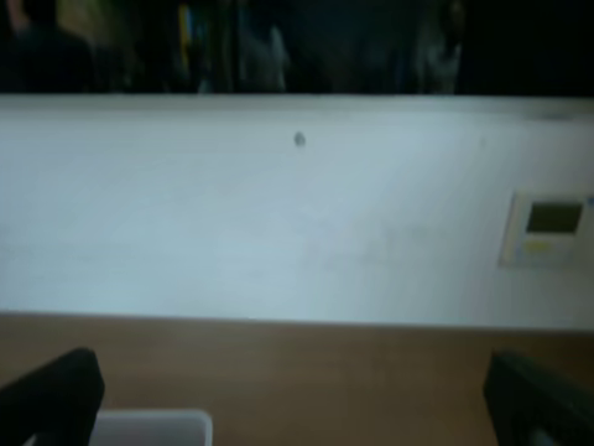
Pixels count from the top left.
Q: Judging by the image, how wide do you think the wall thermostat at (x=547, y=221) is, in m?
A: 0.116
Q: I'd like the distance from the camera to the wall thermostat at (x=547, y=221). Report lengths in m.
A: 0.616
